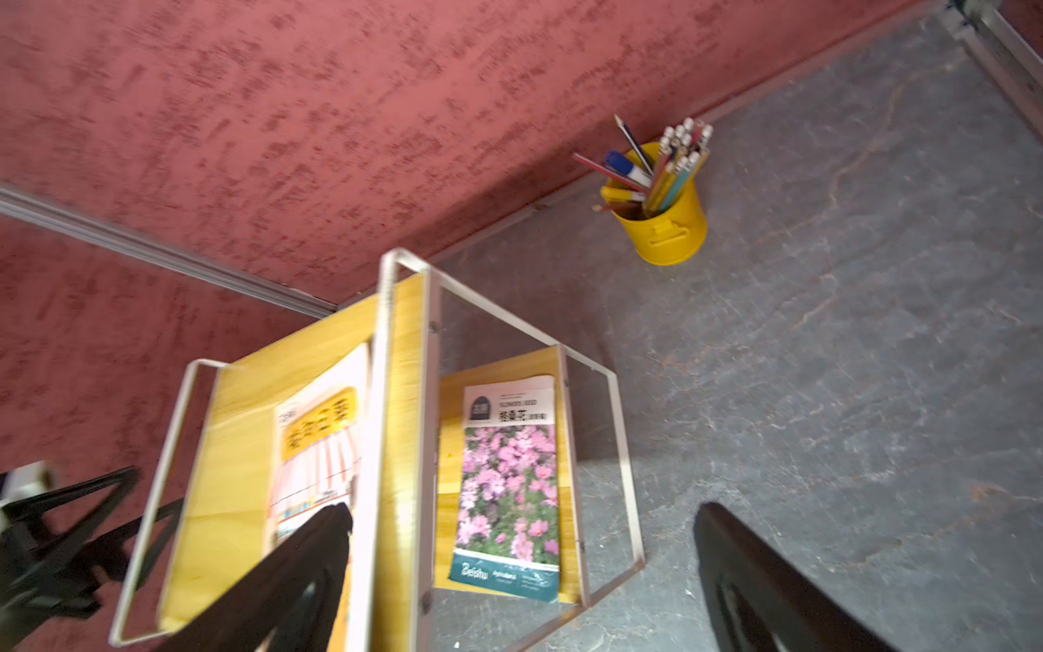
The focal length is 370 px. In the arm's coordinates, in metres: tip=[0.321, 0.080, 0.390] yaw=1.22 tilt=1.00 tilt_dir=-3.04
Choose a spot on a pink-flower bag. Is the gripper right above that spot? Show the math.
Pink-flower bag: pixel (507, 484)
Spot straight below the gripper: (721, 497)
Gap right in the picture ≈ -0.155 m
Gap up in the picture ≈ 0.009 m
Picture right, in the arm's axes = (cos(yaw), sin(yaw)) = (cos(1.22), sin(1.22)) = (0.344, 0.939)
Picture up, in the arm's axes = (-sin(yaw), cos(yaw)) = (-0.939, 0.344)
Move = gap right × picture right + gap up × picture up = -0.155 × (0.344, 0.939) + 0.009 × (-0.939, 0.344) = (-0.062, -0.142) m
New position = tip + move = (0.321, 0.080) + (-0.062, -0.142) = (0.259, -0.062) m
Distance to move = √((-0.062)² + (-0.142)²) = 0.155 m
Lined up (within 0.02 m)? 0.155 ≥ 0.02, so no
